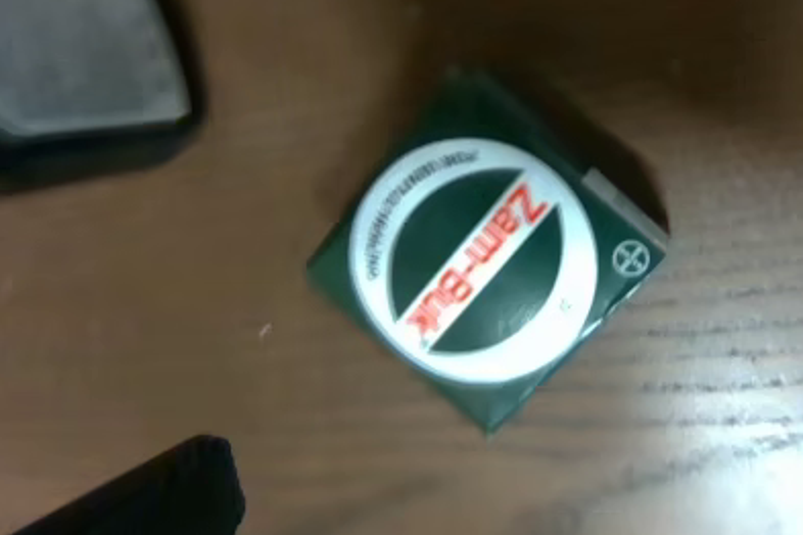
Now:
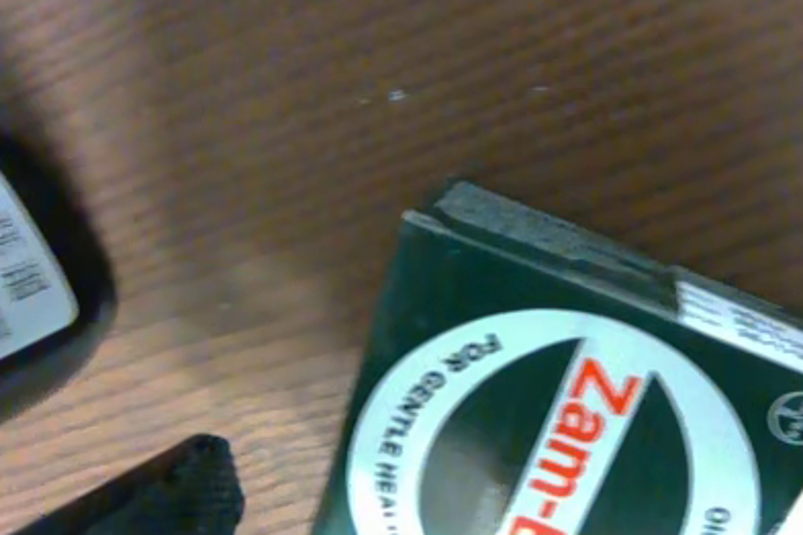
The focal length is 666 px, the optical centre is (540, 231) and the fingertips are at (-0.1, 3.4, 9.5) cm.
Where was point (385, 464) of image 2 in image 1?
[382, 213]
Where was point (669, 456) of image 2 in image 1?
[549, 256]
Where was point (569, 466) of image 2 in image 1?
[490, 245]
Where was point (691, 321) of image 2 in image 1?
[589, 182]
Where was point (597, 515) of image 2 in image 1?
[497, 281]
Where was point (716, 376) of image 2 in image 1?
[592, 218]
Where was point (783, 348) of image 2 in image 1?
[635, 218]
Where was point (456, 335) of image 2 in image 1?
[456, 144]
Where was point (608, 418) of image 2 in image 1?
[522, 223]
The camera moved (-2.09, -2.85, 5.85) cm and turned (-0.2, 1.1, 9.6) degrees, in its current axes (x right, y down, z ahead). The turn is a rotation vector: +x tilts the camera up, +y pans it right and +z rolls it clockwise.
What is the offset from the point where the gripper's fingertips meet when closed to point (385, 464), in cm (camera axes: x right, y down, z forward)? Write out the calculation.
In image 1: (382, 213)
Lens distortion: small
With the camera's turn undone = (382, 213) rotated by (0.2, -1.1, -9.6) degrees = (367, 238)
Parallax in y = 238 - 464 = -226 px
Pixels from centre = 238 - 231 = 7 px
Depth = (focal length * move down - pixels from centre * move ahead) / parallax = (666 * (-2.85) - 7 * 5.85) / (-226) = (-1898.1 - 40.95) / (-226) = -1939.05 / (-226) = 8.6 cm
Right of the camera = (x - centre x) * depth / focal length = (385 - 540) * 8.6 / 666 = -2.0 cm
Down from the camera = (y - centre y) * depth / focal length = (464 - 231) * 8.6 / 666 = 3.0 cm
Offset = (right, down, depth) - fingertips = (-2.0, 3.0, 8.6) - (-0.1, 3.4, 9.5) = (-1.9, -0.4, -0.9) cm
Between the fingers? yes
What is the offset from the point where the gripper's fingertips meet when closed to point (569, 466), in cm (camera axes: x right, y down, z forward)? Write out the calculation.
In image 1: (490, 245)
Lens distortion: small
With the camera's turn undone = (490, 245) rotated by (0.2, -1.1, -9.6) degrees = (480, 252)
Parallax in y = 252 - 466 = -214 px
Pixels from centre = 252 - 231 = 21 px
Depth = (focal length * move down - pixels from centre * move ahead) / parallax = (666 * (-2.85) - 21 * 5.85) / (-214) = (-1898.1 - 122.85) / (-214) = -2020.95 / (-214) = 9.4 cm
Right of the camera = (x - centre x) * depth / focal length = (569 - 540) * 9.4 / 666 = 0.4 cm
Down from the camera = (y - centre y) * depth / focal length = (466 - 231) * 9.4 / 666 = 3.3 cm
Offset = (right, down, depth) - fingertips = (0.4, 3.3, 9.4) - (-0.1, 3.4, 9.5) = (0.5, -0.1, -0.1) cm
Between the fingers? yes
